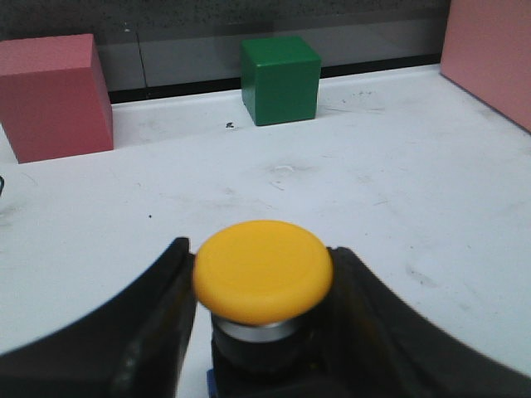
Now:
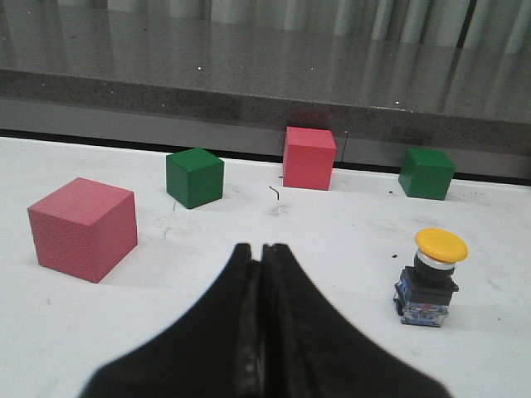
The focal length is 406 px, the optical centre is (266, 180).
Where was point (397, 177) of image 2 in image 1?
[239, 94]
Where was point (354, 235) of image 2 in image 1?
[151, 240]
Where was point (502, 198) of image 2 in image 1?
[399, 93]
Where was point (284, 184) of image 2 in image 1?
[19, 158]
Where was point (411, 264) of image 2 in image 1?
hidden
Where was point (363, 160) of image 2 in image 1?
[180, 77]
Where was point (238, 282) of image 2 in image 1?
on the gripper
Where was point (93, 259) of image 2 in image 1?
out of view
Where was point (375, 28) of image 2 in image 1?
out of view
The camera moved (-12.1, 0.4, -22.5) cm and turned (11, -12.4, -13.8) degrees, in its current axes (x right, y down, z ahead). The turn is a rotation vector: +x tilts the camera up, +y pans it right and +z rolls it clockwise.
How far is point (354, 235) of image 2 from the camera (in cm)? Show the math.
In image 1: (151, 240)
Lens distortion: small
Corrected for the turn = (151, 240) rotated by (-11, 12.4, 13.8) degrees = (218, 299)
Shift in x = 218 - 354 = -136 px
Pixels from centre = 218 - 266 = -48 px
Depth = (focal length · move right - pixels from centre · move ahead) / shift = (406 · (-12.1) - (-48) · (-22.5)) / (-136) = (-4912.6 - 1080) / (-136) = -5992.6 / (-136) = 44.1 cm
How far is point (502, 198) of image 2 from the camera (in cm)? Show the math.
In image 1: (399, 93)
Lens distortion: small
Corrected for the turn = (399, 93) rotated by (-11, 12.4, 13.8) degrees = (511, 215)
Shift in y = 215 - 198 = 17 px
Pixels from centre = 215 - 180 = 35 px
Depth = (focal length · move down - pixels from centre · move ahead) / shift = (406 · 0.4 - 35 · (-22.5)) / 17 = (162.4 - (-787.5)) / 17 = 949.9 / 17 = 55.9 cm
